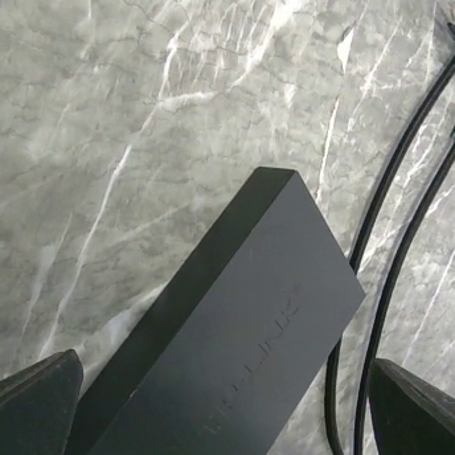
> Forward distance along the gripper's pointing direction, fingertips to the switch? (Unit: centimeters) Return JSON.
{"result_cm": 5.3}
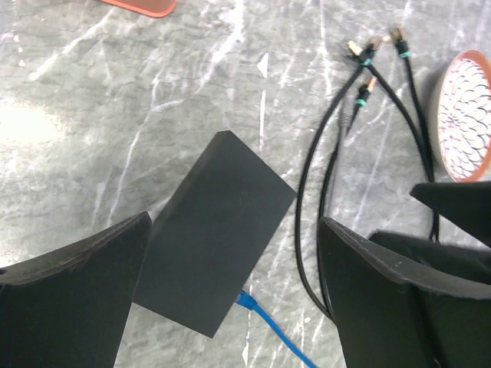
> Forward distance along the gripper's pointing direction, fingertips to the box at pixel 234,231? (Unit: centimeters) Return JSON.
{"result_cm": 5.9}
